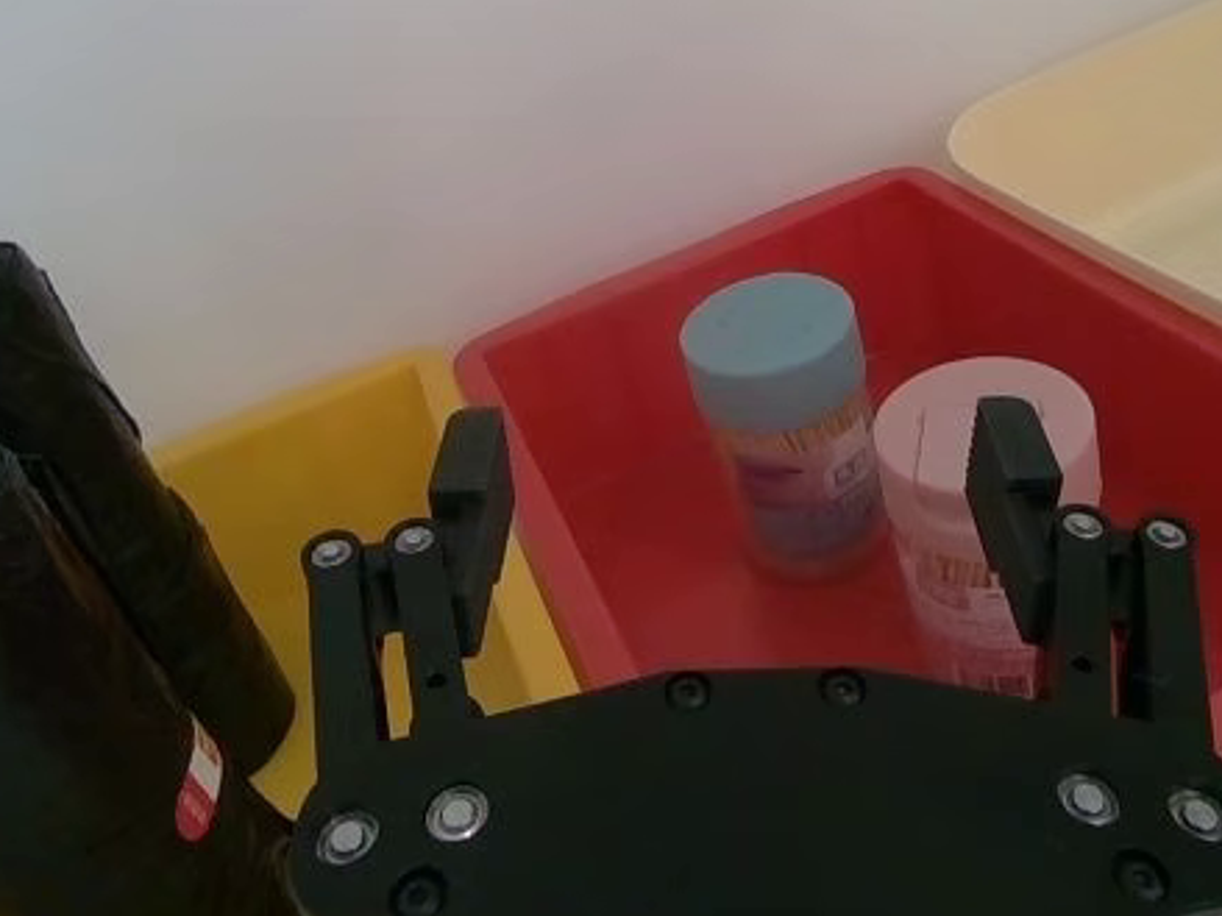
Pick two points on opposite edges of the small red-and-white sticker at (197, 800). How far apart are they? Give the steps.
Physical size ≈ 1.8 cm
Endpoints: (189, 839), (212, 738)
Size in pixels = √((212 - 189)² + (839 - 738)²) = 104 px
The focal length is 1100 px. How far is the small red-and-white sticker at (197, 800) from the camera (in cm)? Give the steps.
Depth = focal length · physical size / size in pixels = 1100 · 1.8 / 104 = 19.0 cm
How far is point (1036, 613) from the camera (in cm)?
14.5
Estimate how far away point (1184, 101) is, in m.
0.445
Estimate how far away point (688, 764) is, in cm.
10.7
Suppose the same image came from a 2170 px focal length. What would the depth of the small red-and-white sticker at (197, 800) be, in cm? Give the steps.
Depth = focal length · physical size / size in pixels = 2170 · 1.8 / 104 = 37.6 cm
